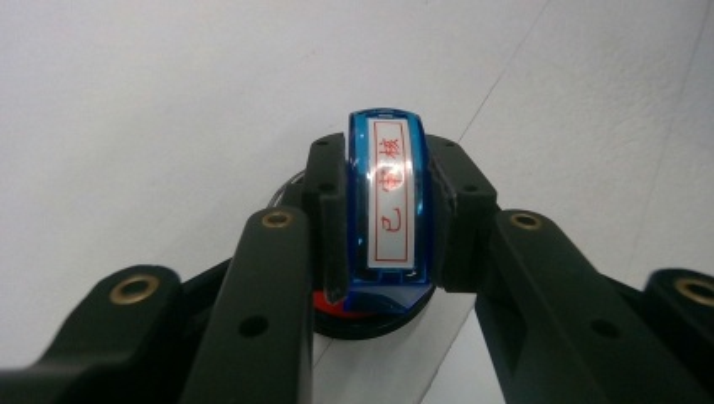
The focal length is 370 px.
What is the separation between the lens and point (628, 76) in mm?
209

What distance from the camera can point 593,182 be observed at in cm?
17.5

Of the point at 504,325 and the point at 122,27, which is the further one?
the point at 122,27

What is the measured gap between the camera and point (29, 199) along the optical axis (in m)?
0.138

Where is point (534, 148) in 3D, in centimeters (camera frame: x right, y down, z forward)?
(8.7, -2.6, 17.8)

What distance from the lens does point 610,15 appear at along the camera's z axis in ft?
0.755

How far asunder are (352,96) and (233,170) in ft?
0.221

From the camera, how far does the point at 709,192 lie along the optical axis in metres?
0.181

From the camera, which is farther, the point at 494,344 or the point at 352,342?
the point at 352,342

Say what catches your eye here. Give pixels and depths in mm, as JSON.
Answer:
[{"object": "blue stamp", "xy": [388, 197], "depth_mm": 91}]

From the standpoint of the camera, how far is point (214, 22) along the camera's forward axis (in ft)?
0.614

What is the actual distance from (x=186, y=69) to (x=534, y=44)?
0.190m

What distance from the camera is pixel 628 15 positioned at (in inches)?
9.15

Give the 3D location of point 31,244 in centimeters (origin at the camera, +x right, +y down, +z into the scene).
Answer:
(-11.8, 1.6, 13.2)

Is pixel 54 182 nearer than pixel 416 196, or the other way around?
pixel 416 196

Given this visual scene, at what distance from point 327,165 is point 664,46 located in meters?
0.251

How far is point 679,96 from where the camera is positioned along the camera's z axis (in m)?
0.208

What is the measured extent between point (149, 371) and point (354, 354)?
0.088m
